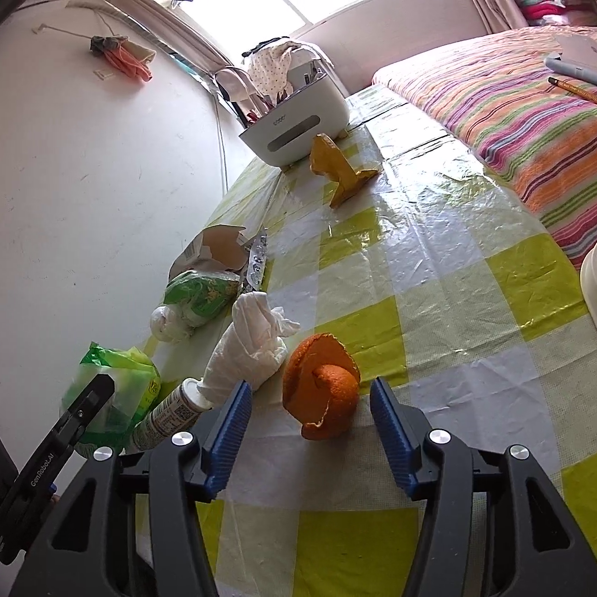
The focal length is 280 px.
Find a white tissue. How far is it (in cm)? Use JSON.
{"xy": [250, 351], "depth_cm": 16.3}
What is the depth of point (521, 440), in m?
0.075
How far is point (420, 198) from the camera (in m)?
0.199
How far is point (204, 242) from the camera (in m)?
0.270
